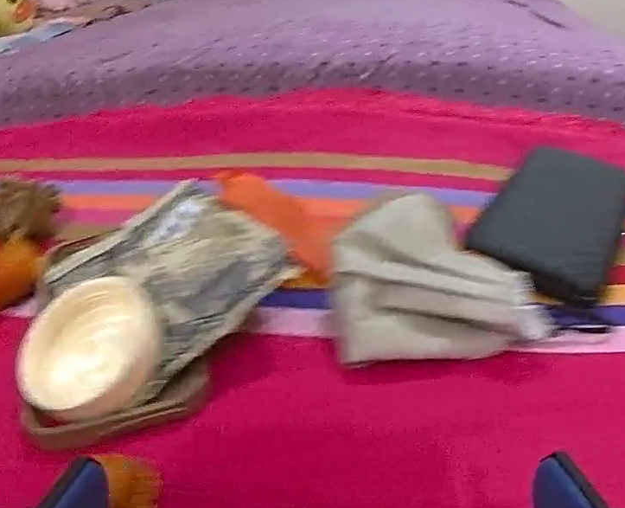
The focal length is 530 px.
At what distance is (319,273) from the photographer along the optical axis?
0.855ft

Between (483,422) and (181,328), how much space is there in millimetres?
121

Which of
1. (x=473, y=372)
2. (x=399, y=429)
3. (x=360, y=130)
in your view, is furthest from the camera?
(x=360, y=130)

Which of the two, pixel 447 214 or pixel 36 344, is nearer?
pixel 36 344

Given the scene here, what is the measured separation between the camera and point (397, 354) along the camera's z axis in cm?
20.2

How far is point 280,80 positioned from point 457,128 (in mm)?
653

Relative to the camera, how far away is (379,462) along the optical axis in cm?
16.8

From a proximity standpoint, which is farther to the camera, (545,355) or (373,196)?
(373,196)

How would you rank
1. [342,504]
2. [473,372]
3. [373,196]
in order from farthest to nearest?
[373,196], [473,372], [342,504]

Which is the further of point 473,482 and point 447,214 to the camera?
point 447,214

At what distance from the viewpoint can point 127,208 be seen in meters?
0.329

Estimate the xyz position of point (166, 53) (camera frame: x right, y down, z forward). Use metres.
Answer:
(-0.304, -0.424, 1.035)

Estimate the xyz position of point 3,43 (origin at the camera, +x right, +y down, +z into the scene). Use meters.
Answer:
(-1.005, -0.710, 1.437)

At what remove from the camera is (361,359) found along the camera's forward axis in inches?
7.91

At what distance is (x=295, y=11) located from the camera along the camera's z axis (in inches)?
56.02

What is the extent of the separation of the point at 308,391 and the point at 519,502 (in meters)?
0.088

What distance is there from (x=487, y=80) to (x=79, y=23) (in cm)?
156.9

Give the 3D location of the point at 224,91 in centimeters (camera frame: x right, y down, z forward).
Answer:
(-17.1, -31.9, 100.1)

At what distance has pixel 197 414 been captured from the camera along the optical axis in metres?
0.189

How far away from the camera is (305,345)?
0.219 m

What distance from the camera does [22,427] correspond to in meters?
0.184

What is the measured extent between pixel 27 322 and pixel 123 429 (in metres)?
0.105

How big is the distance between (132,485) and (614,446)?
16.6cm
